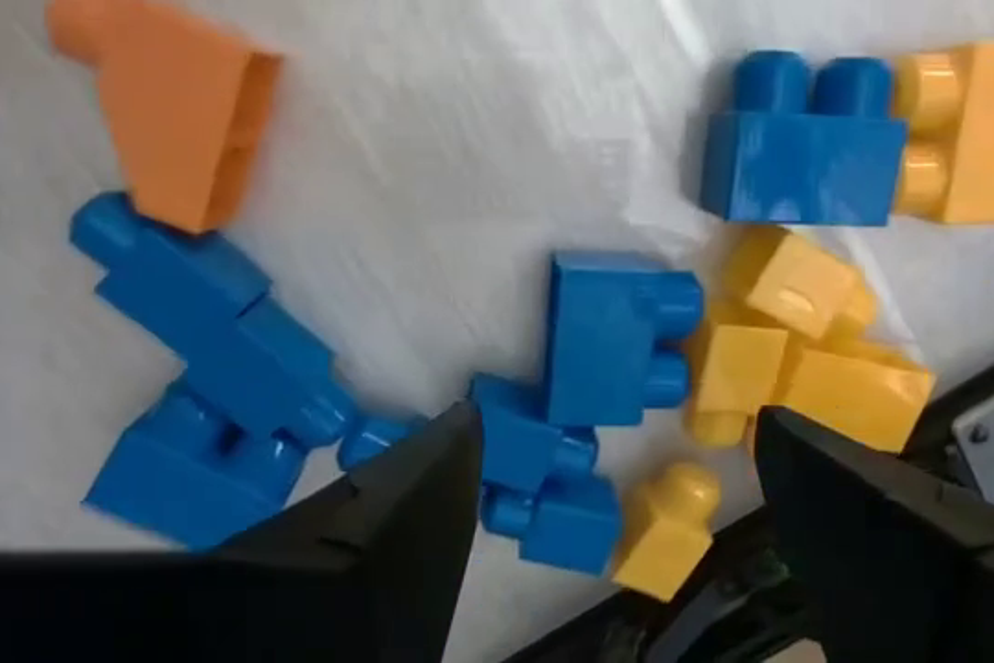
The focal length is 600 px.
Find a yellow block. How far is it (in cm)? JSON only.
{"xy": [982, 91], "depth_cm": 21.1}
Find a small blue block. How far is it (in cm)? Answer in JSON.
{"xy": [196, 479], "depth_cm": 23.3}
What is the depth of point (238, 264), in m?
0.224
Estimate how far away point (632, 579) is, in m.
0.275
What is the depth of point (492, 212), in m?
0.239
